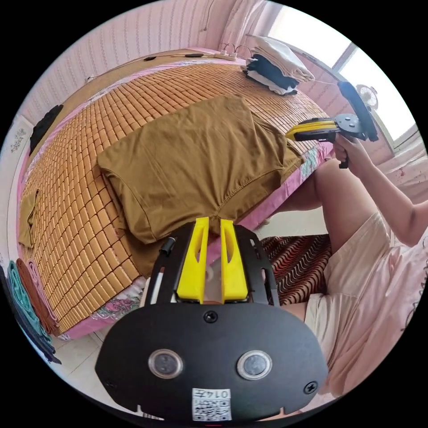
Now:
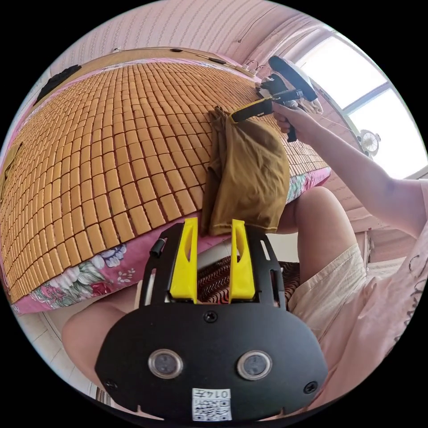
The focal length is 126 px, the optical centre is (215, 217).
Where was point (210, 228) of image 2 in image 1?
moved
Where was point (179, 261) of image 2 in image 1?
moved
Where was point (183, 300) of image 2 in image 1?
on the gripper
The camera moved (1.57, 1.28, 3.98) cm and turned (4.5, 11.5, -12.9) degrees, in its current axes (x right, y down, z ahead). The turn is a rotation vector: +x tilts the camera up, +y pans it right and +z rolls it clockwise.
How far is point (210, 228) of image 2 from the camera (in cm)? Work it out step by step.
Match in image 1: it moved, so can't triangulate
Depth ≈ 18.9 cm
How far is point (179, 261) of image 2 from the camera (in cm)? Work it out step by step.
Match in image 1: it moved, so can't triangulate
Depth ≈ 7.6 cm
